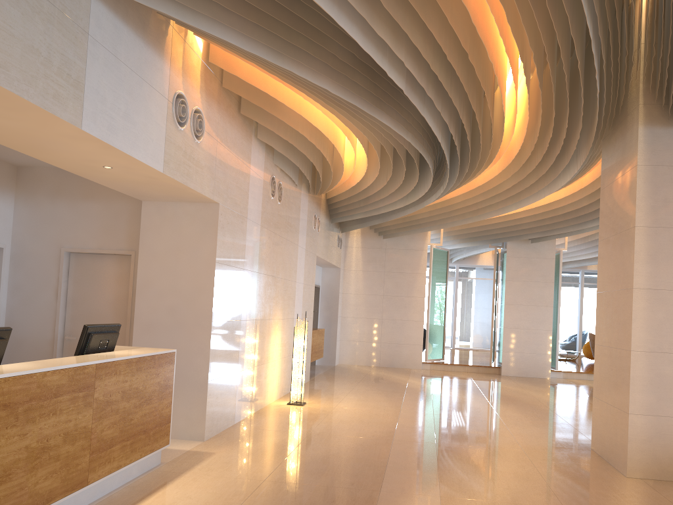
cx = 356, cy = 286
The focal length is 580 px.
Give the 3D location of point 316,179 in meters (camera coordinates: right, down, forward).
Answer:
(-0.81, -2.15, 11.74)

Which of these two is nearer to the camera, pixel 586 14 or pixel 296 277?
pixel 586 14

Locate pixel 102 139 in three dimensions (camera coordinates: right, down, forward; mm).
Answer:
(-1784, -1033, 4096)

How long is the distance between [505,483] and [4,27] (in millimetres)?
5057

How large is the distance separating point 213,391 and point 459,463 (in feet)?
9.12

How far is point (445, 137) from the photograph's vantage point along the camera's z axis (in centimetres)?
722

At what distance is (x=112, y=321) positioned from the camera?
6.82 m

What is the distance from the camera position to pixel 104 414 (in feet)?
14.1

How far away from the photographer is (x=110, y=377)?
435 centimetres

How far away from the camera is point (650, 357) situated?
5795 mm

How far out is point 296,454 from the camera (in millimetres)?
5968

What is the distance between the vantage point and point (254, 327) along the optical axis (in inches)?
314

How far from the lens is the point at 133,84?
176 inches

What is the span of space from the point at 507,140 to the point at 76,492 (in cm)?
711

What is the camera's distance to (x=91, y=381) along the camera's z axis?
410 cm

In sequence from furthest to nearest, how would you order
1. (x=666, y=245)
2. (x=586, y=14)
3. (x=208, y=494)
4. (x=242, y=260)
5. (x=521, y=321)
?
(x=521, y=321), (x=242, y=260), (x=666, y=245), (x=208, y=494), (x=586, y=14)

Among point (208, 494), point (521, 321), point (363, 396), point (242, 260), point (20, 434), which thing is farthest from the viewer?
point (521, 321)

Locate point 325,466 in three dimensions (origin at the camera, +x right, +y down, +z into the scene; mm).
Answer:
(-297, 1726, 5580)

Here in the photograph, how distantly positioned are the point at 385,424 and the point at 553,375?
9023mm

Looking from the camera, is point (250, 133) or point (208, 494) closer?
point (208, 494)

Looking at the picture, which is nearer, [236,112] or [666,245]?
[666,245]

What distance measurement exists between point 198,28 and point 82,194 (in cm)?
339

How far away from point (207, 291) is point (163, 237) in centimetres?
79
